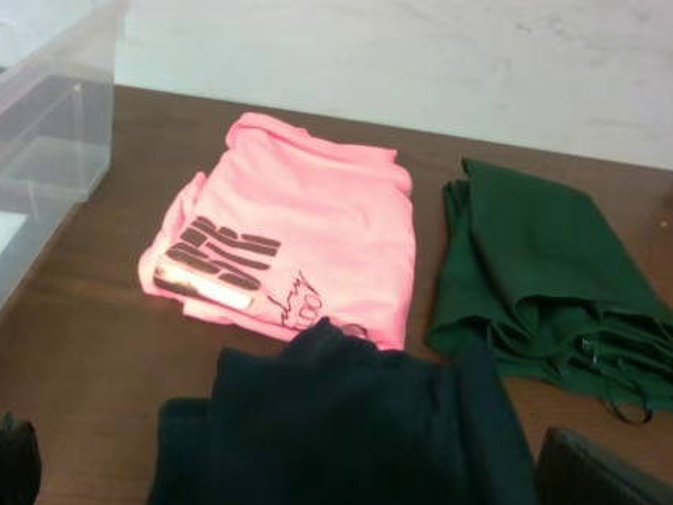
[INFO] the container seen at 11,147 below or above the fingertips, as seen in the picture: above
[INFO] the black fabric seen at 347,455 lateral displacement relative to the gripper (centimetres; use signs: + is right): 2.9
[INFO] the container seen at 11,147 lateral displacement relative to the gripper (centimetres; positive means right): -14.2
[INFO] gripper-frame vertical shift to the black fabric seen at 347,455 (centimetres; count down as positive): 10.7
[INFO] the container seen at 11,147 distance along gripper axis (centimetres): 19.0
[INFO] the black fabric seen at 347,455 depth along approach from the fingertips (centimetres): 11.5
